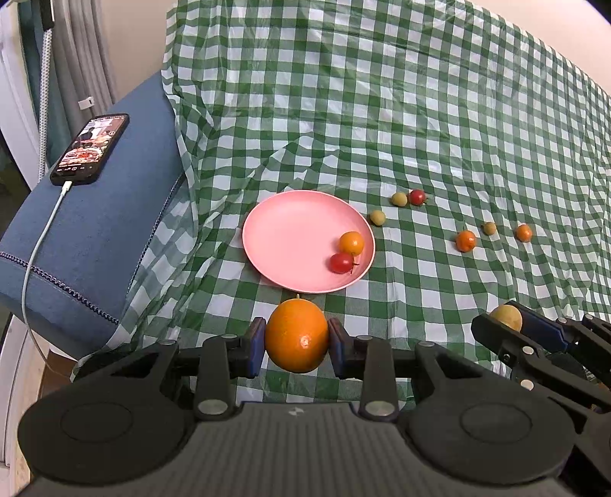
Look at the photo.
(1) From this vantage point, how far off is the green checked cloth at (420, 115)?
[A] 45.2 inches
[B] 177.9 inches
[C] 22.8 inches
[D] 89.7 inches
Solution: C
(2) How far from the camera would you say the spot at pixel (484, 117) is?
[A] 22.0 inches
[B] 15.0 inches
[C] 47.1 inches
[D] 32.2 inches
Solution: A
(3) From where this photo was taken, how far away is the spot at pixel (328, 230)?
[A] 145.0 inches
[B] 72.1 inches
[C] 35.8 inches
[D] 17.8 inches
Solution: D
(4) Is the gap between the camera and the spot at pixel (291, 25) smaller than 10 inches?
[A] No
[B] Yes
Solution: A
(5) What's the z-distance of the blue cushion at (96, 236) from the camera?
[A] 3.8 inches
[B] 6.2 inches
[C] 10.3 inches
[D] 16.9 inches
Solution: C
(6) For the phone at (90, 150) and the pink plate at (287, 230), whose distance to the camera is larger?
[A] the phone
[B] the pink plate
Solution: B
